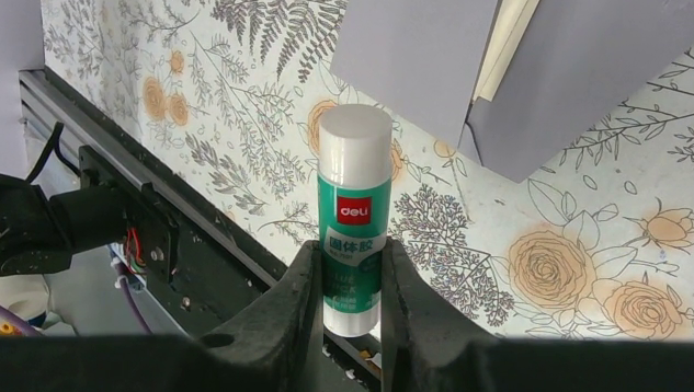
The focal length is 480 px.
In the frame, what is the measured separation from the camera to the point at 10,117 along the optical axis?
0.674m

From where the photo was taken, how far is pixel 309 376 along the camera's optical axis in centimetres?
7.5

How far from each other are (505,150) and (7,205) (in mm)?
408

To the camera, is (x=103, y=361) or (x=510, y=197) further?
(x=510, y=197)

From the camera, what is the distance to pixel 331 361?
0.345 meters

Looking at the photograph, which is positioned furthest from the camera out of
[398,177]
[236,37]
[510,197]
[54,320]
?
[54,320]

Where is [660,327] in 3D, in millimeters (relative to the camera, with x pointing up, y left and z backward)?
(-55, -131, -195)

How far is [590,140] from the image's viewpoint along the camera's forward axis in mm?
196

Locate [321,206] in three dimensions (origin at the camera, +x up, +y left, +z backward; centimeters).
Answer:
(-0.3, 0.6, -12.4)

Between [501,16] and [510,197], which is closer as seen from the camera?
[501,16]

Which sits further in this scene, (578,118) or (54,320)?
(54,320)

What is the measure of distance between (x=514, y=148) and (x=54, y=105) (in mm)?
587

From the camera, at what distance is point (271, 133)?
33.0 cm

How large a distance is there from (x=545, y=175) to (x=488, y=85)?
0.158ft

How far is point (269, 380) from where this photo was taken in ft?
0.155

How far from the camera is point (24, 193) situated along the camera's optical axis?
42.5 cm

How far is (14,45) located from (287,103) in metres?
0.539

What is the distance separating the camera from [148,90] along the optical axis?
16.89 inches

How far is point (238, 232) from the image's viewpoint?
389mm

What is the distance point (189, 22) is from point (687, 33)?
12.72 inches

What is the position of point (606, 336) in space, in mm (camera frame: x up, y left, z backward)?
(-63, -117, -211)

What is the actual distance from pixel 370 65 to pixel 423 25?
0.135ft

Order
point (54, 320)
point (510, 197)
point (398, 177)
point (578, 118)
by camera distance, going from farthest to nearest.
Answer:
point (54, 320) > point (398, 177) > point (510, 197) > point (578, 118)
